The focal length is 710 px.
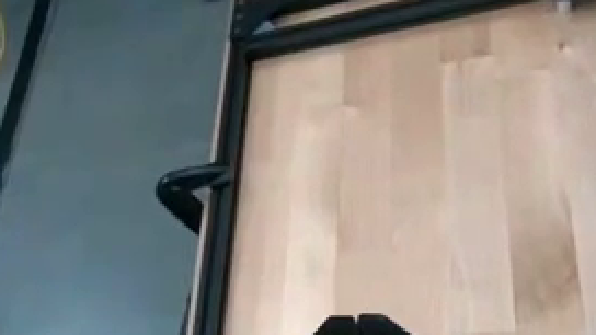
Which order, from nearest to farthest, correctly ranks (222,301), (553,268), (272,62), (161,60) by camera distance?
(553,268) → (222,301) → (272,62) → (161,60)

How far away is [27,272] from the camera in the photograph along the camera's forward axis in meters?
1.885

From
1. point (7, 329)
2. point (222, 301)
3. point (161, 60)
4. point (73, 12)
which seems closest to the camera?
point (222, 301)

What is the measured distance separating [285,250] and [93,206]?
1.407 metres

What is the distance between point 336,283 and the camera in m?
0.593

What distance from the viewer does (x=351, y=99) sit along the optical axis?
27.11 inches

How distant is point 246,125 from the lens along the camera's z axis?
72.1 centimetres

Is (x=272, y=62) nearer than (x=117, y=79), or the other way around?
(x=272, y=62)

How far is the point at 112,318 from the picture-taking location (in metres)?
1.710

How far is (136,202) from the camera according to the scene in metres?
1.878

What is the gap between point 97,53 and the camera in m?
2.270

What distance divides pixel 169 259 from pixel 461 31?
121.0 centimetres

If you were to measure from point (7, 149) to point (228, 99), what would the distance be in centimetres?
167.0

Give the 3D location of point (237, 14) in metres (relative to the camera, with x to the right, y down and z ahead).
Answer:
(-0.066, -0.165, 0.785)

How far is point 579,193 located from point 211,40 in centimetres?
166.4

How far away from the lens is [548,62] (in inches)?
24.72

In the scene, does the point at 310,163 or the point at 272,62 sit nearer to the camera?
the point at 310,163

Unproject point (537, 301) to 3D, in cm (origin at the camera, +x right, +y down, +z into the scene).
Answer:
(17.8, 10.0, 52.1)

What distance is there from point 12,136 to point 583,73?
6.419 feet

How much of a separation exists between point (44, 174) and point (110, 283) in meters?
0.481

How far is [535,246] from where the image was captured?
545 millimetres

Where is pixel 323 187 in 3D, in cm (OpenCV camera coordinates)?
(2.3, 1.9, 64.9)

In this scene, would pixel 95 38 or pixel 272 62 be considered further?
pixel 95 38
